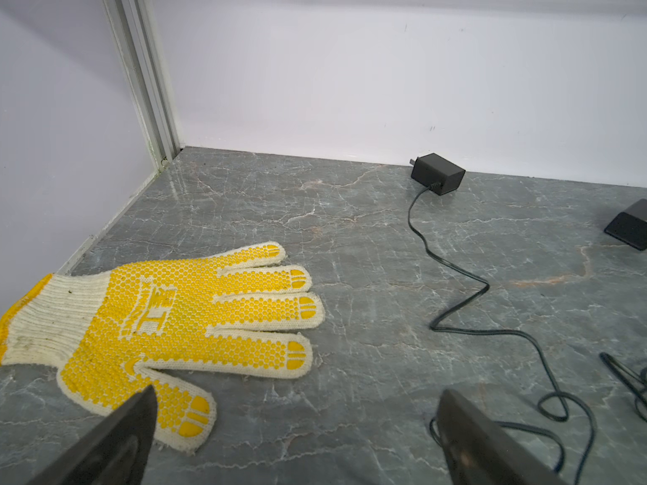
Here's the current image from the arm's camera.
Which one is closer up, the black plug seen at 439,173 or the glove seen at 142,317? Answer: That's the glove.
How long do you think the black plug seen at 439,173 is? Answer: It measures roughly 64 millimeters.
